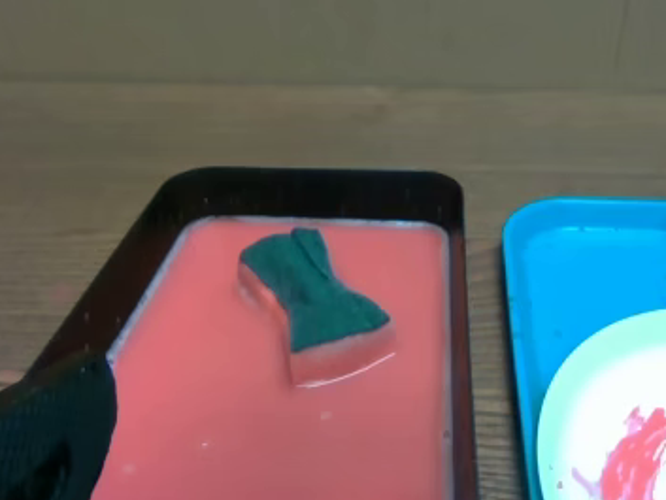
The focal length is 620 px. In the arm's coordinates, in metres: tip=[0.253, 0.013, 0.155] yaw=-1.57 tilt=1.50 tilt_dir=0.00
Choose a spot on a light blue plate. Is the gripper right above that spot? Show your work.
Light blue plate: pixel (644, 365)
Where the gripper would land: below the image
Error right in the image: about 0.115 m
Error up in the image: about 0.145 m
Image right, in the arm's axes = (cos(yaw), sin(yaw)) = (cos(-1.57), sin(-1.57)) = (0.001, -1.000)
Image up, in the arm's axes = (-sin(yaw), cos(yaw)) = (1.000, 0.001)
Move = error right * image right + error up * image up = 0.115 * (0.001, -1.000) + 0.145 * (1.000, 0.001) = (0.145, -0.115) m
Target = tip + move = (0.253, 0.013) + (0.145, -0.115) = (0.398, -0.102) m
Length of the move = sqrt(0.145^2 + (-0.115)^2) = 0.185 m
Lined up (within 0.02 m)? 0.185 >= 0.02, so no
